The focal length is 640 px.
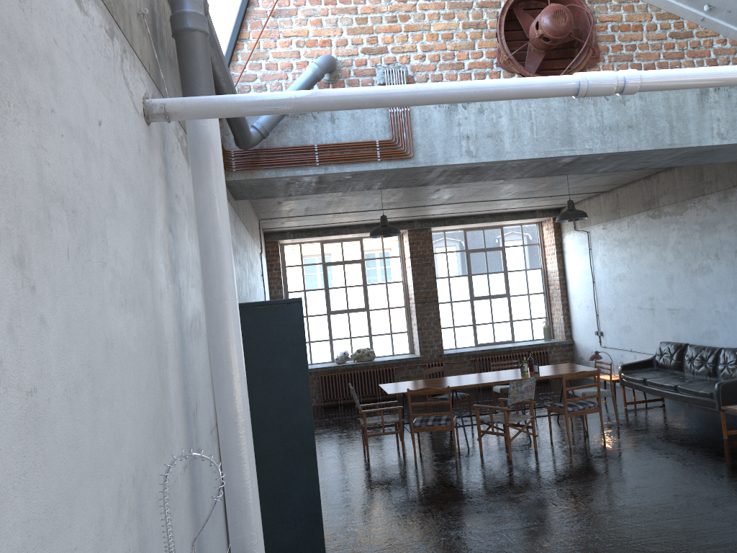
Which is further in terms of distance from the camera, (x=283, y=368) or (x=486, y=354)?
(x=486, y=354)

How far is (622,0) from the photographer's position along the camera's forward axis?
6.45 m

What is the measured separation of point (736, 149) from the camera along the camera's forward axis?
6.74 meters

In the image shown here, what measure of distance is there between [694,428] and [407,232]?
24.2 feet

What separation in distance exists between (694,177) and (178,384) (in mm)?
9380

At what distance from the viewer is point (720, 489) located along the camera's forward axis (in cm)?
635

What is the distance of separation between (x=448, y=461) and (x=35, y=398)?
7629 mm

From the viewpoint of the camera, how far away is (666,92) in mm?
6344

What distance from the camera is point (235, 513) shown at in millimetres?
2827

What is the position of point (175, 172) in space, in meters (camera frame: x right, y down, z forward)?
(-0.98, -0.53, 3.26)

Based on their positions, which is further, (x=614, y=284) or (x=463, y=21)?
(x=614, y=284)

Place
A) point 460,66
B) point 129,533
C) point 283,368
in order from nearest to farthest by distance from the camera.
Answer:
point 129,533, point 283,368, point 460,66

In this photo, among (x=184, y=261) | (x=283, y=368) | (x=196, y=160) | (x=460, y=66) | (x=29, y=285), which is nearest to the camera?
(x=29, y=285)

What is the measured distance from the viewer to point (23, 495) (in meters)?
1.21

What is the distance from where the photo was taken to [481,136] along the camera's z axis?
6.11 metres

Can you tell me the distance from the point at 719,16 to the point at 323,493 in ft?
21.7

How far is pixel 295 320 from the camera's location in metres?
5.30

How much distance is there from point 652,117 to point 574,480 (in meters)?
3.95

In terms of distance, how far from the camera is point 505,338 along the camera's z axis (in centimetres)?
1543

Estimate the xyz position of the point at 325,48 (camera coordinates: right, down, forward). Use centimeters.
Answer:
(-41, -217, 608)

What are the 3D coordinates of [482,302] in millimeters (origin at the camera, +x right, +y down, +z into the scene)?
(2754, 634, 15407)

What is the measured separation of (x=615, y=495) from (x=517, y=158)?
3.54 metres

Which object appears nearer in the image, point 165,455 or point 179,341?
point 165,455
